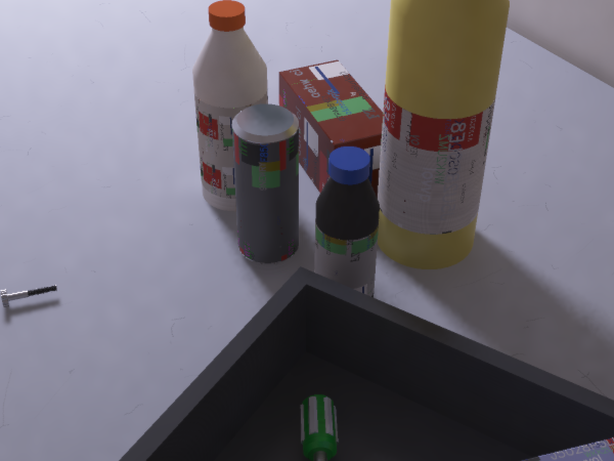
- In terms of distance to the camera, which is greater: the can at pixel (266, 182) or the surface at (38, 211)?
- the surface at (38, 211)
- Let me know the depth of the bolt at pixel (24, 294).
- roughly 78.7 cm
- What distance separates the surface at (389, 375) from the camera?
- roughly 70.9 cm
- Tell me how far it is between the surface at (356, 73) and the can at pixel (266, 182).
- roughly 34.5 cm
- So how far away from us is the surface at (356, 73) in this picture?
- roughly 107.1 cm
- Of the two, the surface at (555, 332) and the surface at (196, 189), which is closest to the camera?
- the surface at (555, 332)
